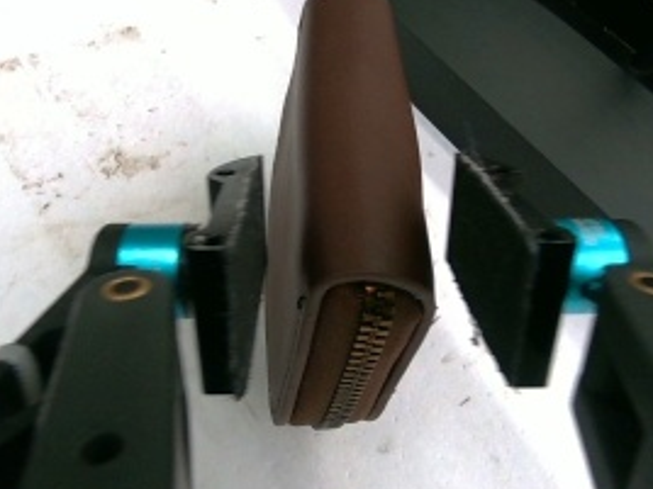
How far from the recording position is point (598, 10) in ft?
0.990

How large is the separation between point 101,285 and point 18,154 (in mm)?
145

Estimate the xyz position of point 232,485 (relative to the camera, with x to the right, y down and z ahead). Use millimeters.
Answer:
(-26, 67, 149)

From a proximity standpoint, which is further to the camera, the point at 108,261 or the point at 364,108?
the point at 364,108

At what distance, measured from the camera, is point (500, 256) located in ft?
0.301

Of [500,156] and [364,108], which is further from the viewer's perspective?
[500,156]

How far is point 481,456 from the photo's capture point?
16.7 centimetres

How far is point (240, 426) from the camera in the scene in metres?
0.157

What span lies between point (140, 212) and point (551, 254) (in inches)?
5.82

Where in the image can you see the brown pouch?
(344,181)

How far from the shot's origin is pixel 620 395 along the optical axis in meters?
0.073

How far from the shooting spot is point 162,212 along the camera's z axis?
190 millimetres

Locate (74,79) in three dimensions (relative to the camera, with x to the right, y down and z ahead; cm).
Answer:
(-10.4, -6.8, 21.3)

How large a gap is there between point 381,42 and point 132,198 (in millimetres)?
108

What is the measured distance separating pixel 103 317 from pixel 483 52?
0.847ft

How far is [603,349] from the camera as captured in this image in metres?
0.075

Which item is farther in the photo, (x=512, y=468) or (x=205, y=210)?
(x=205, y=210)

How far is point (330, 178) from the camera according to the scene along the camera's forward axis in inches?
3.96
